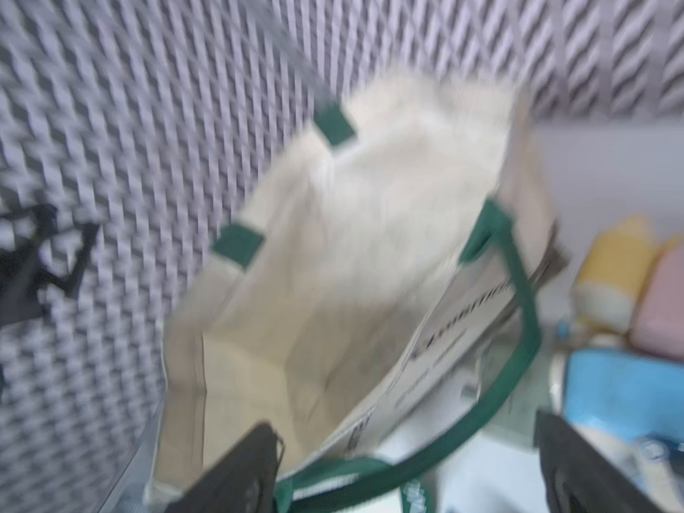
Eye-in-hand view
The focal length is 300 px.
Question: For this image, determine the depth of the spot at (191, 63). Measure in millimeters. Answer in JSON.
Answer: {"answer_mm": 560}

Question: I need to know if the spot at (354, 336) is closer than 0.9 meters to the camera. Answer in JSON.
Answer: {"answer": true}

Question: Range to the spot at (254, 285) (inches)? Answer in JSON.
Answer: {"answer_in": 13.1}

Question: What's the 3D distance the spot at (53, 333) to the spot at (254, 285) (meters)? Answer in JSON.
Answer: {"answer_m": 0.449}

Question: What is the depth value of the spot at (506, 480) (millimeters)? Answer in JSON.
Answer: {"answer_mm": 260}

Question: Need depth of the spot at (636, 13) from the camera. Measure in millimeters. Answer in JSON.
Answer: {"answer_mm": 285}

